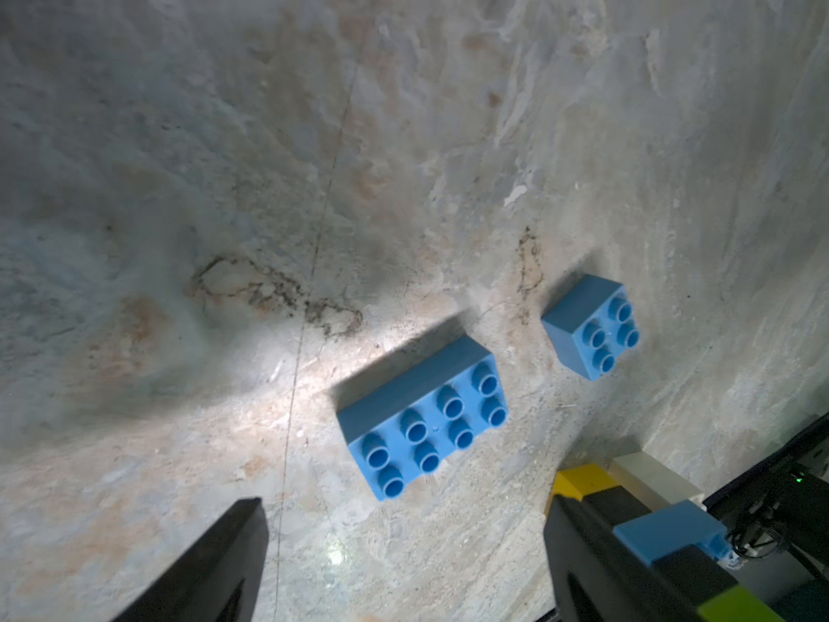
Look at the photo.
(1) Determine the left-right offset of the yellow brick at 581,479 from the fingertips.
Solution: 10.3cm to the right.
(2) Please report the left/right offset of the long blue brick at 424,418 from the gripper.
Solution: 0.7cm to the right.
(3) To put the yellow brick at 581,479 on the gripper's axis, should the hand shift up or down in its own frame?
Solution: Down.
